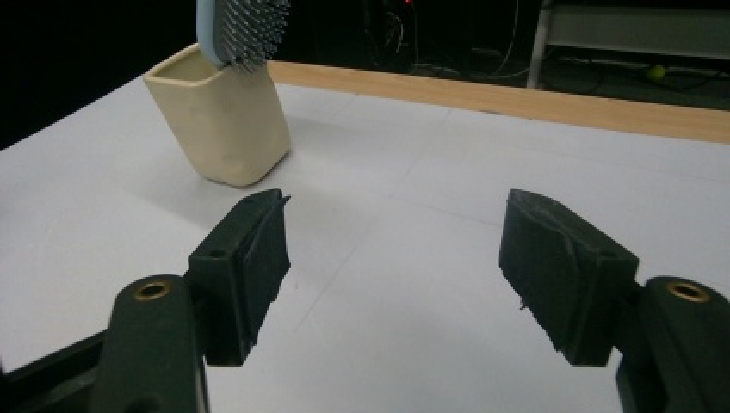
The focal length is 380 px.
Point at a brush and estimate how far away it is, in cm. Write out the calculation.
Pixel: (241, 24)
Opposite edges: (198, 36), (281, 36)
Apparent size = 281 − 198 = 83 px
Real size ≈ 6.1 cm
Depth = focal length × real size ÷ apparent size = 380 × 6.1 ÷ 83 = 27.9 cm
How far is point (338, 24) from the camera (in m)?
1.691
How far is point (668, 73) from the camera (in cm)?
162.7
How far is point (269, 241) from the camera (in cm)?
8.8
